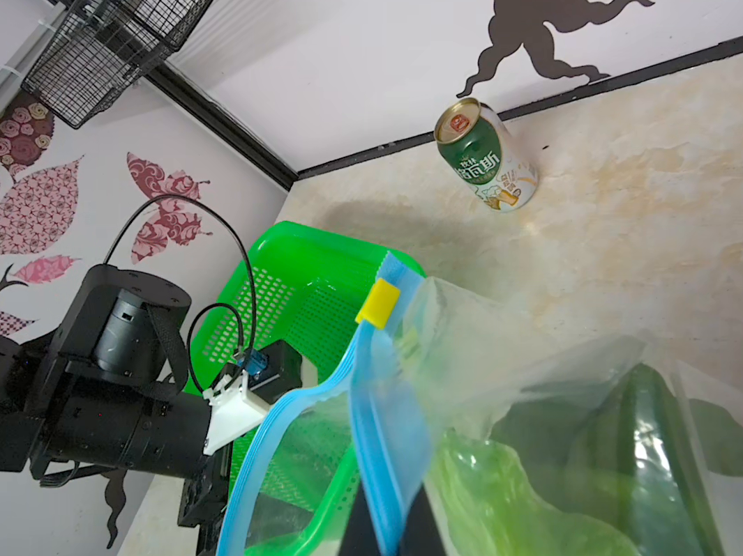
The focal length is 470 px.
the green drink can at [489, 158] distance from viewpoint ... 45 cm.
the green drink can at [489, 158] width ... 6 cm.
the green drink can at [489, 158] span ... 12 cm.
